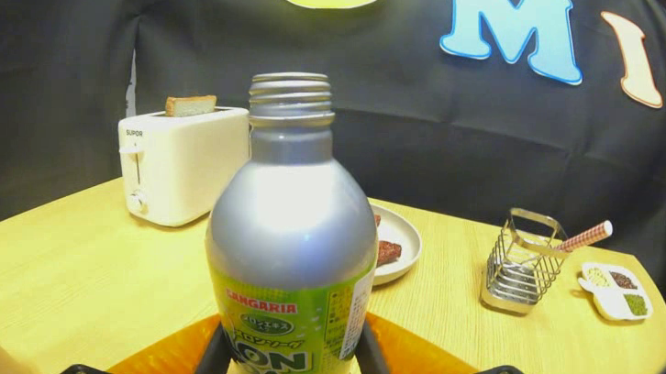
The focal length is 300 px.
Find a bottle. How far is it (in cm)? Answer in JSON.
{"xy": [292, 222], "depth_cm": 8.4}
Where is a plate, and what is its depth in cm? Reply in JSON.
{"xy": [398, 231], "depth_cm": 38.4}
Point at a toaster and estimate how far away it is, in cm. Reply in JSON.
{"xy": [182, 153], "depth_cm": 37.7}
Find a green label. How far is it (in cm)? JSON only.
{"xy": [292, 329], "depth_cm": 9.2}
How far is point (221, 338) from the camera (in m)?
0.120
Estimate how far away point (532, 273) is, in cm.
26.5
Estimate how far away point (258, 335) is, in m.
0.096
